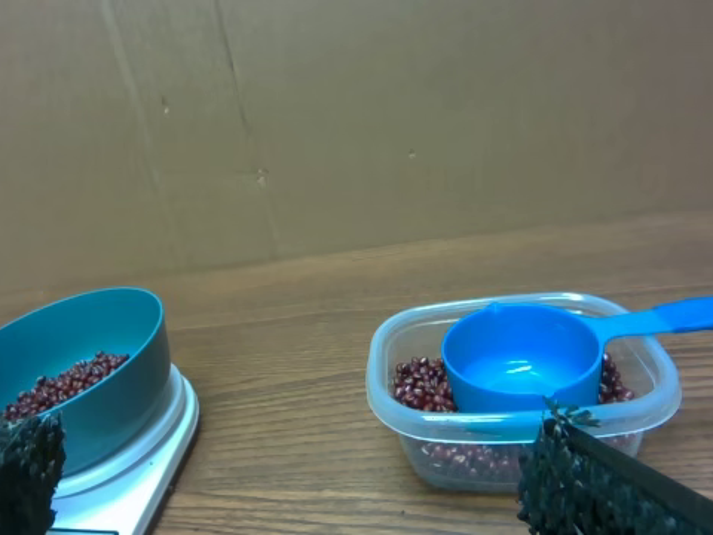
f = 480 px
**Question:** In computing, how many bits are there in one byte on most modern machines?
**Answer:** Eight bits

**Question:** Need the left-right offset of the bowl @ [52, 378] wrt the fingertips. Use cm. Roughly is fine.
**Answer:** left: 21

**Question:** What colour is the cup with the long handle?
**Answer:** The cup with the long handle is bright blue.

**Question:** Distance from the jaw tips to the bowl @ [52, 378] along the approach axis? Use cm. Roughly is fine. Just the number.
**Answer:** 26

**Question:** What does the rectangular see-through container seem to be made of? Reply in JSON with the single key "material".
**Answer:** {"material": "plastic"}

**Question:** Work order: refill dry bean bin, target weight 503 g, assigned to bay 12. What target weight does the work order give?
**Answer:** The work order gives a target weight of 503 g.

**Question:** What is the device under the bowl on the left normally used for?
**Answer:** Weighing things

